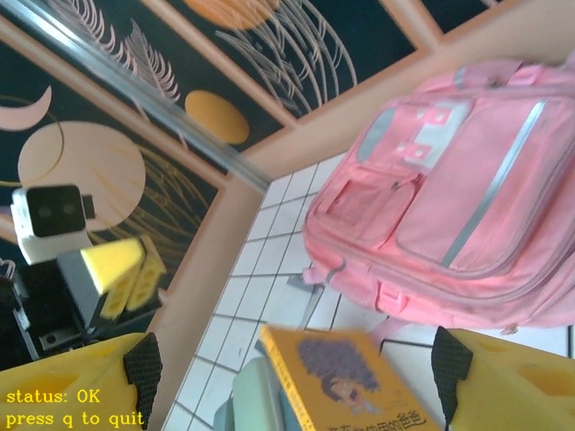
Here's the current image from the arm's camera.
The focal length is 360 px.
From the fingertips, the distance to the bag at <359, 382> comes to 32.4 cm.
